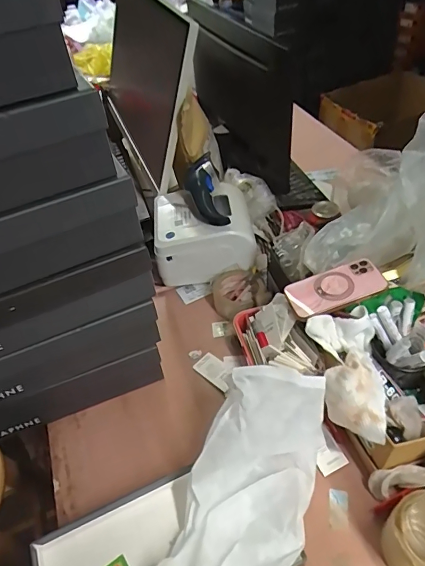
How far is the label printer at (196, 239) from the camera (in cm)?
87.2
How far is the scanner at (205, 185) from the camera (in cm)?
82.6
